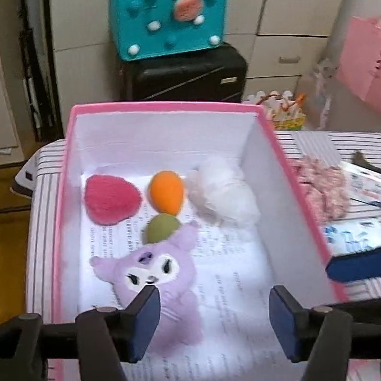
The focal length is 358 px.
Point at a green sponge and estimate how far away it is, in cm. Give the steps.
Position in the image: (162, 229)
Edges: (144, 242), (174, 216)
Span in the image = sqrt((174 - 144)**2 + (242 - 216)**2) = 40 px
Physical span ~ 3.9 cm
Depth = focal length * physical span / span in the image = 358 * 3.9 / 40 = 34.9 cm
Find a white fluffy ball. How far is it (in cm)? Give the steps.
Position in the image: (227, 197)
Edges: (203, 161), (236, 225)
Span in the image = sqrt((236 - 203)**2 + (225 - 161)**2) = 72 px
Physical span ~ 7.8 cm
Depth = focal length * physical span / span in the image = 358 * 7.8 / 72 = 38.8 cm
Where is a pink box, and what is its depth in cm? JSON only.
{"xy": [160, 107], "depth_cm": 35.9}
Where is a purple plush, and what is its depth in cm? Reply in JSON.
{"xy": [155, 269], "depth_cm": 30.7}
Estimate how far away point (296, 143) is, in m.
0.528
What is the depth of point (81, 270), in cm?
33.5
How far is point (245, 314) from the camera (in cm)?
33.6
